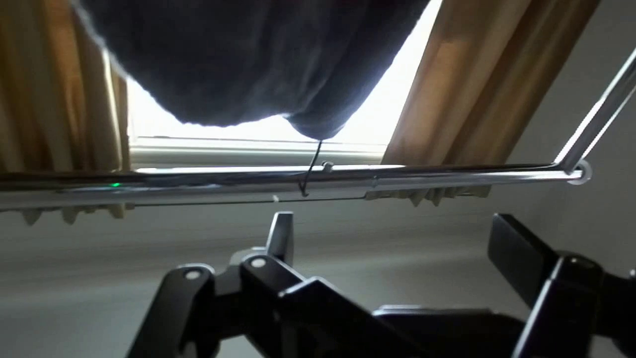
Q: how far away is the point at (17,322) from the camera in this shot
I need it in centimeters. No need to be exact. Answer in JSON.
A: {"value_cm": 128}
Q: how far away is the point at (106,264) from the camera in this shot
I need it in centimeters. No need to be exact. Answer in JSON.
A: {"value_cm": 149}
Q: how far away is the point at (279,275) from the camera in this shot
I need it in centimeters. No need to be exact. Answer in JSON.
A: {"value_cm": 11}
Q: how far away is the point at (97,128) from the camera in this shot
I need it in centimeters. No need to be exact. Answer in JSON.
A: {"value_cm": 99}
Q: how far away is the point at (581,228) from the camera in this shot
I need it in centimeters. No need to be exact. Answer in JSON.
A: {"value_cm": 167}
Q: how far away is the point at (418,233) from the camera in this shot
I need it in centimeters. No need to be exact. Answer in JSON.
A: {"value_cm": 196}
